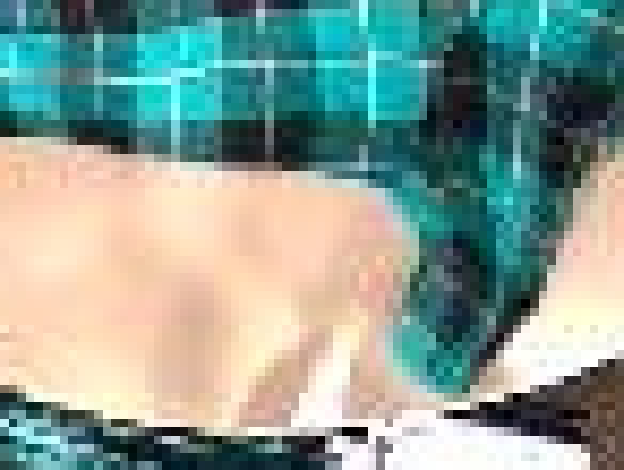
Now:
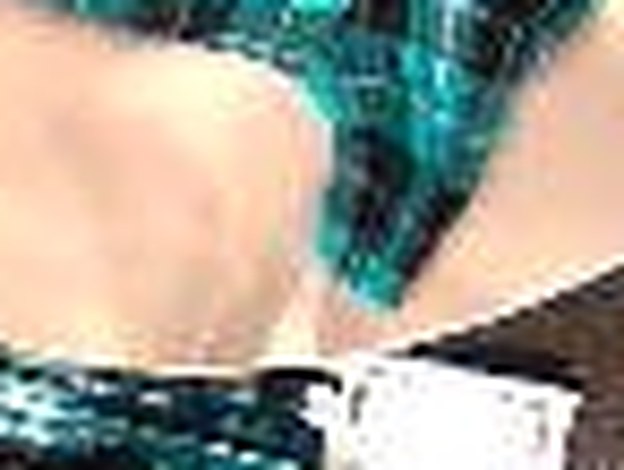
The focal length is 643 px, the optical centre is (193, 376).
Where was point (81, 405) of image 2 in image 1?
[106, 448]
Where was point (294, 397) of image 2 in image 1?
[317, 445]
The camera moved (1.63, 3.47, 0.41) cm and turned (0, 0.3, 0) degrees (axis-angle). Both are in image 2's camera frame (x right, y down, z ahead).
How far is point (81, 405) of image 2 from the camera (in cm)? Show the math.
Match in image 1: (106, 448)
Lens distortion: small
Without the rotation = (106, 448) rotated by (0, -0.3, 0) degrees = (103, 448)
Shift in y = 448 - 405 = 43 px
Pixels from centre = 448 - 376 = 72 px
Depth = (focal length · move down - pixels from centre · move ahead) / shift = (643 · 3.47 - 72 · 0.41) / 43 = (2231.21 - 29.52) / 43 = 2201.69 / 43 = 51.2 cm
